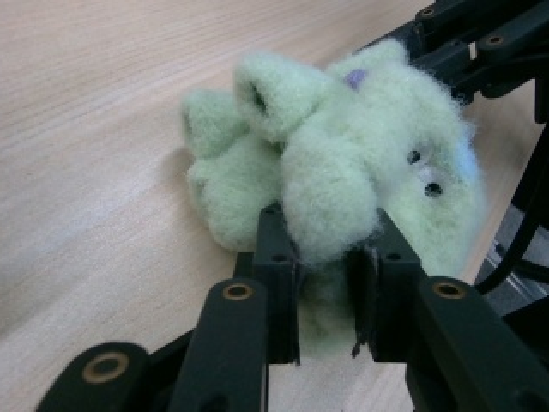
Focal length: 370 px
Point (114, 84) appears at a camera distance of 12.7 centimeters.
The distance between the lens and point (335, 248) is 8.0 centimeters.
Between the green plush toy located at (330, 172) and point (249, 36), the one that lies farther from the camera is point (249, 36).
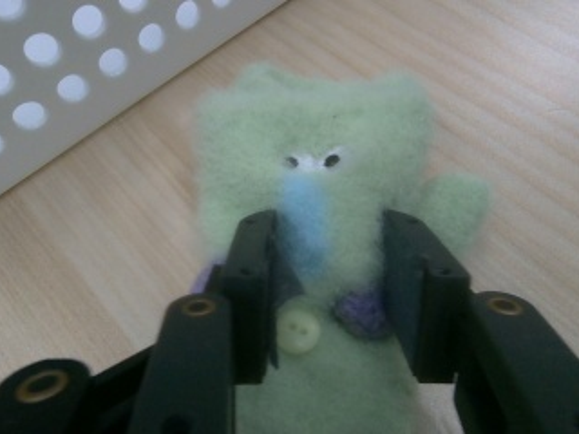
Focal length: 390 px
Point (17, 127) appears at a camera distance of 12.0 centimeters.
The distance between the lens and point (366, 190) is 9.5 centimeters.
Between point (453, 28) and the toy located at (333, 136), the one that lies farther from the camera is point (453, 28).
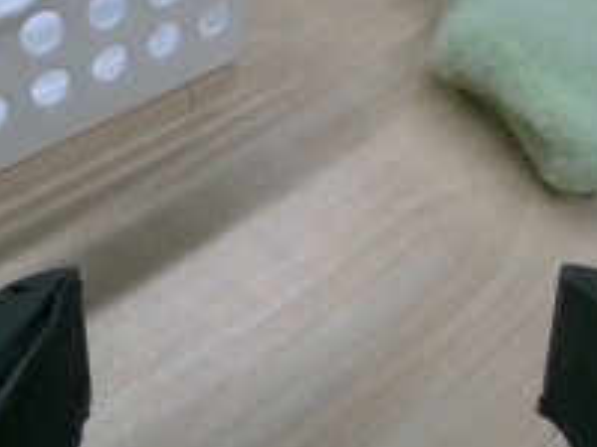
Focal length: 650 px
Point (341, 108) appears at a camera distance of 18.4 centimeters.
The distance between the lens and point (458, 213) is 17.1 centimeters.
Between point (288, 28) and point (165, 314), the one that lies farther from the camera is point (288, 28).
